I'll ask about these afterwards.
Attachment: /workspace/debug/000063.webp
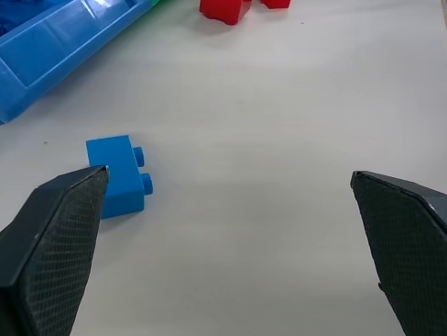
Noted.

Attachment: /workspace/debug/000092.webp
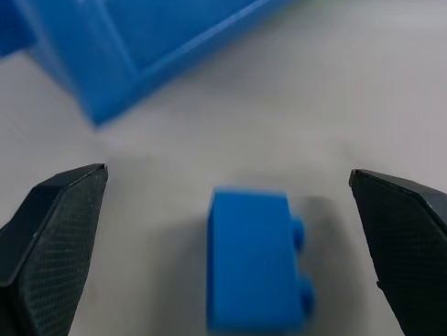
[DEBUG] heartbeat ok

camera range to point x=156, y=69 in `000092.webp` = 8.8 centimetres
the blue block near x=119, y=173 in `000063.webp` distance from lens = 14.4 centimetres
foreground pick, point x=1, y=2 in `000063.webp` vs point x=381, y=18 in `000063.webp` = point x=1, y=2 in `000063.webp`
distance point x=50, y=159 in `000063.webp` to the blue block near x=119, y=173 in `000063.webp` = 4.6 centimetres
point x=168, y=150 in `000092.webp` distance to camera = 11.8 centimetres
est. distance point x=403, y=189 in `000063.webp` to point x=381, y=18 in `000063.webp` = 27.9 centimetres
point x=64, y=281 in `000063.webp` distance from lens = 7.0 centimetres
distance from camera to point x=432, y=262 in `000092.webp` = 7.0 centimetres
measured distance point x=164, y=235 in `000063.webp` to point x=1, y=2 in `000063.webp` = 17.9 centimetres
